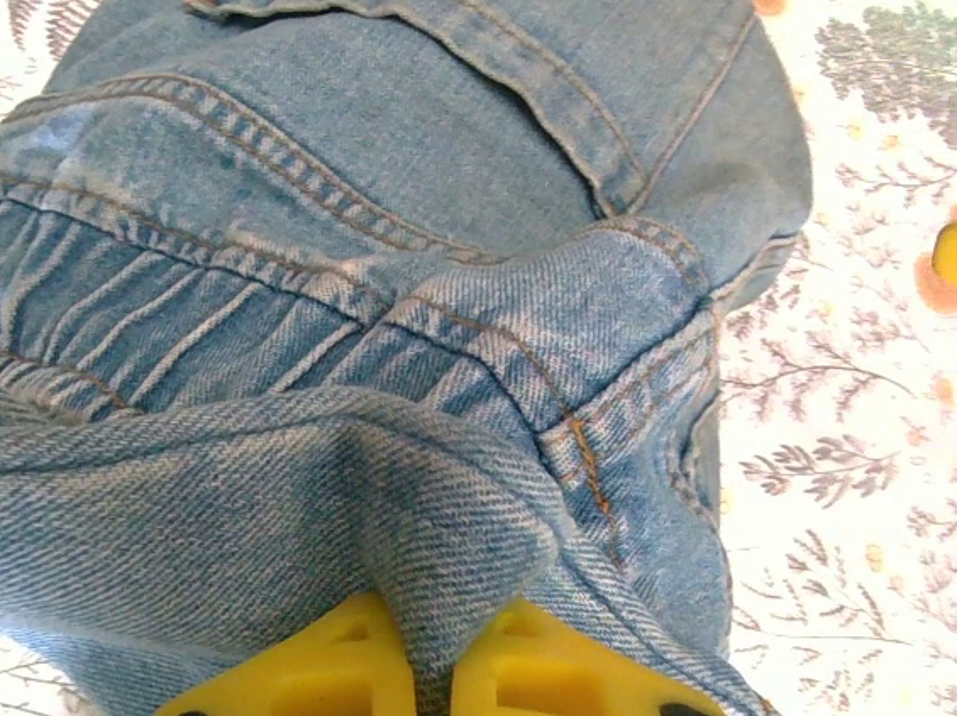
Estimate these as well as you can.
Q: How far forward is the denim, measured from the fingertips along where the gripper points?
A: 5.5 centimetres
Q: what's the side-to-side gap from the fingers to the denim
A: left by 2.0 centimetres
